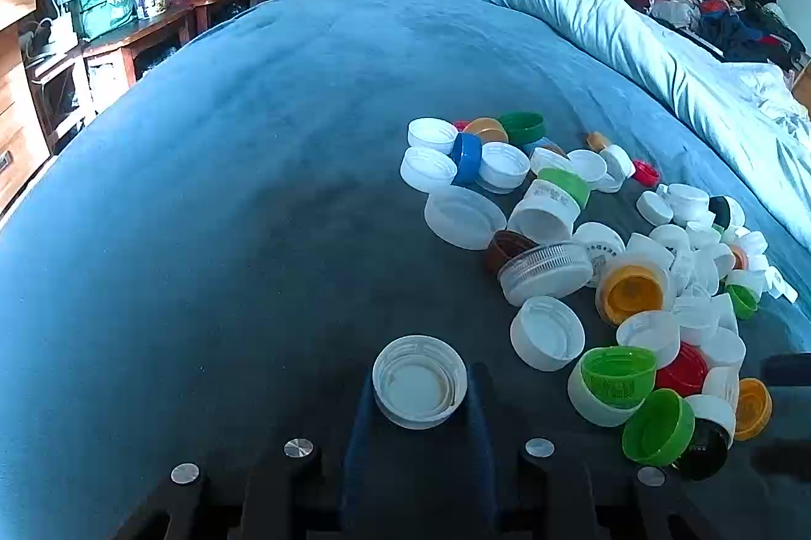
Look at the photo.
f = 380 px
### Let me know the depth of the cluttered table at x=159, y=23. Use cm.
69.3 cm.

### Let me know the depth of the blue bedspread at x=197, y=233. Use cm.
14.9 cm.

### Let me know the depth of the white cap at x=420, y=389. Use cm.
11.4 cm.

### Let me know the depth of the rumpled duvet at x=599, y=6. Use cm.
61.6 cm.

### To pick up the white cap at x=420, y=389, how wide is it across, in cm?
2.9 cm.

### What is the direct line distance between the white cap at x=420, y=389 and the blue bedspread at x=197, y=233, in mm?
117 mm.

